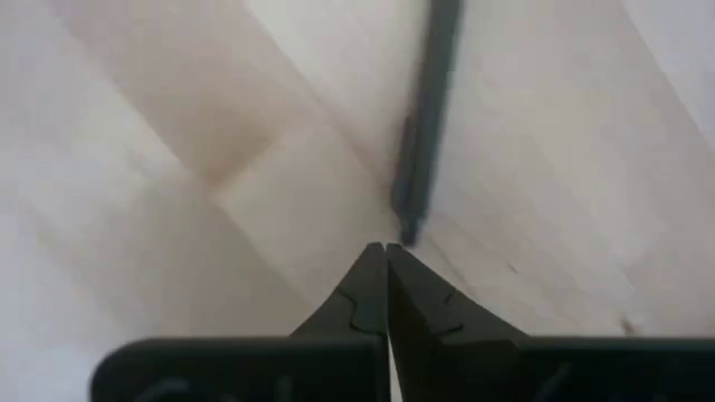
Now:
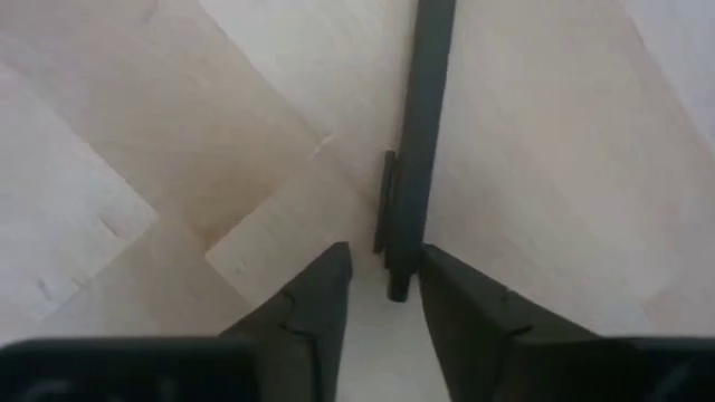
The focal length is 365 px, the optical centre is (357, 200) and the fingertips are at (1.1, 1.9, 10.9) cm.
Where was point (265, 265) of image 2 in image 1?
[269, 207]
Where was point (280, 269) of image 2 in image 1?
[283, 212]
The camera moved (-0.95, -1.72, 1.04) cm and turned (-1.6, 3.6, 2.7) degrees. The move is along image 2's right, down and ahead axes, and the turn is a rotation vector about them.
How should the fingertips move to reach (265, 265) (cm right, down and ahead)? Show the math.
Same point in image 1: (269, 207)
Lens distortion: small
Corrected for the turn = (269, 207) rotated by (1.6, -3.6, -2.7) degrees = (245, 202)
Disparity in y = 202 - 265 = -63 px
Pixels from centre = 202 - 200 = 2 px
Depth = (focal length × move down - pixels from centre × move ahead) / disparity = (365 × (-1.72) - 2 × 1.04) / (-63) = (-627.8 - 2.08) / (-63) = -629.88 / (-63) = 10.0 cm
Right of the camera = (x - centre x) × depth / focal length = (265 - 357) × 10.0 / 365 = -2.5 cm
Down from the camera = (y - centre y) × depth / focal length = (265 - 200) × 10.0 / 365 = 1.8 cm
Offset = (right, down, depth) - fingertips = (-2.5, 1.8, 10.0) - (1.1, 1.9, 10.9) = (-3.6, -0.1, -0.9) cm
Between the fingers? maybe
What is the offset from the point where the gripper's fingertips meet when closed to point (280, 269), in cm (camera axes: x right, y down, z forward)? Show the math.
Same point in image 1: (283, 212)
Lens distortion: small
Corrected for the turn = (283, 212) rotated by (1.6, -3.6, -2.7) degrees = (259, 206)
Disparity in y = 206 - 269 = -63 px
Pixels from centre = 206 - 200 = 6 px
Depth = (focal length × move down - pixels from centre × move ahead) / disparity = (365 × (-1.72) - 6 × 1.04) / (-63) = (-627.8 - 6.24) / (-63) = -634.04 / (-63) = 10.1 cm
Right of the camera = (x - centre x) × depth / focal length = (280 - 357) × 10.1 / 365 = -2.1 cm
Down from the camera = (y - centre y) × depth / focal length = (269 - 200) × 10.1 / 365 = 1.9 cm
Offset = (right, down, depth) - fingertips = (-2.1, 1.9, 10.1) - (1.1, 1.9, 10.9) = (-3.2, 0.0, -0.8) cm
Between the fingers? maybe
